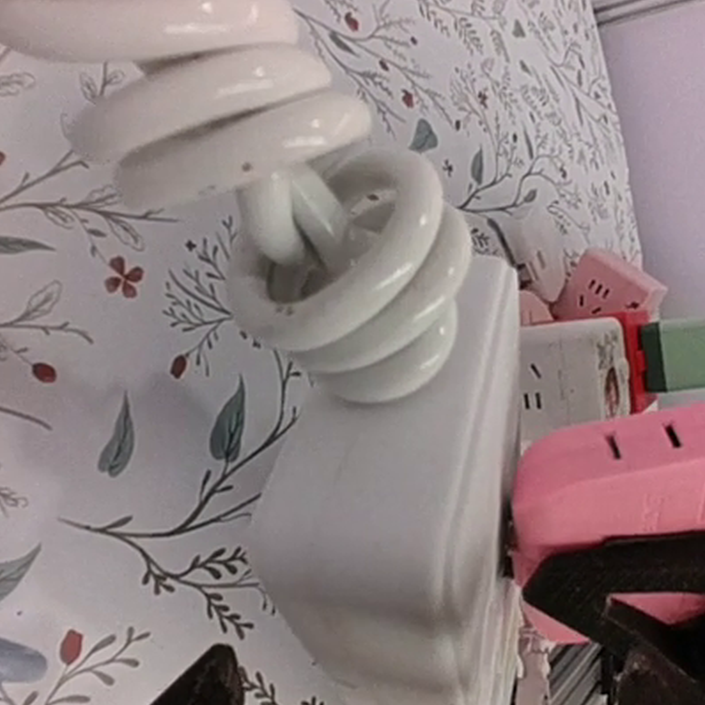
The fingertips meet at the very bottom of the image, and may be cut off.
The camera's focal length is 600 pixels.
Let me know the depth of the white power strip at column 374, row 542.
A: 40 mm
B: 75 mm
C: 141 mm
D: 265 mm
B
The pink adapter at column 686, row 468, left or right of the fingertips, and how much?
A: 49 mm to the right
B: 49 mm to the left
A
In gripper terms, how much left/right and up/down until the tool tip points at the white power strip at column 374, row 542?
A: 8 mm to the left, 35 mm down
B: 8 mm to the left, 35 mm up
B
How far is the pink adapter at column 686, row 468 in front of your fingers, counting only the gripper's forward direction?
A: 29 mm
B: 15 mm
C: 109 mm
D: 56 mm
A
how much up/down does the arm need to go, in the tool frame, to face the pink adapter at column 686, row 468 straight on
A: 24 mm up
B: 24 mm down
A
